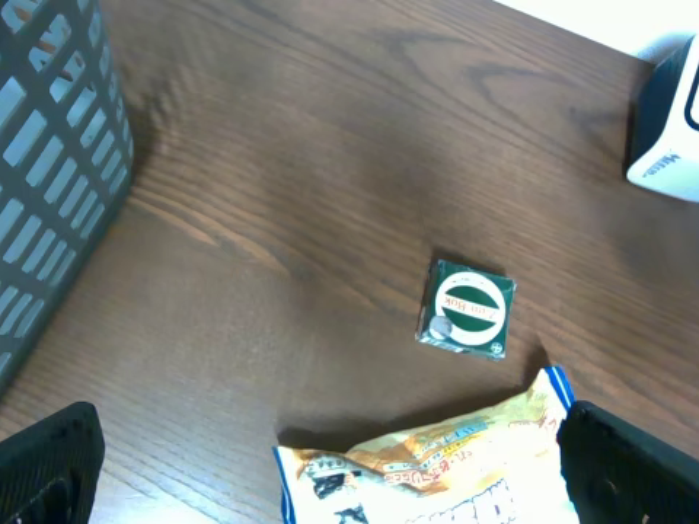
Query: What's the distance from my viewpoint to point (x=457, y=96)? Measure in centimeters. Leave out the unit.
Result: 45.0
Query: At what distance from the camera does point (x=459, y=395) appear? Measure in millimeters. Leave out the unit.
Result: 368
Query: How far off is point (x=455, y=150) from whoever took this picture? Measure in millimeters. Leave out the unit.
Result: 432
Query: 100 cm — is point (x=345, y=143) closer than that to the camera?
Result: yes
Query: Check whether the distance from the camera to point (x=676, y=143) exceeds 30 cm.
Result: yes
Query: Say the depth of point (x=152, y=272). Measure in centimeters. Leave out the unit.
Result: 35.8
